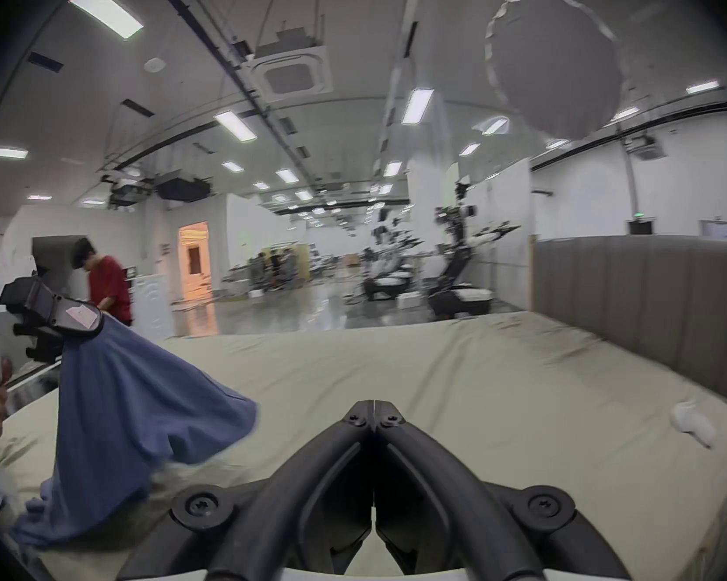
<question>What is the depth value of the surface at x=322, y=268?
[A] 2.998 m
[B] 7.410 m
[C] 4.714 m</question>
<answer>B</answer>
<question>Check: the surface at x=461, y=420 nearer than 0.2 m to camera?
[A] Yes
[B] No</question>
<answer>B</answer>
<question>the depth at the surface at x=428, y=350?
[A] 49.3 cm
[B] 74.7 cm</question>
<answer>B</answer>
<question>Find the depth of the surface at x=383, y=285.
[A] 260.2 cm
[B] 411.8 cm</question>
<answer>B</answer>
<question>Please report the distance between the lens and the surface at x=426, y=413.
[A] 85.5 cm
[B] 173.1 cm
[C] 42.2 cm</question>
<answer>C</answer>
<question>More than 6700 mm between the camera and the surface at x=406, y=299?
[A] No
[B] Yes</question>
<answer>A</answer>
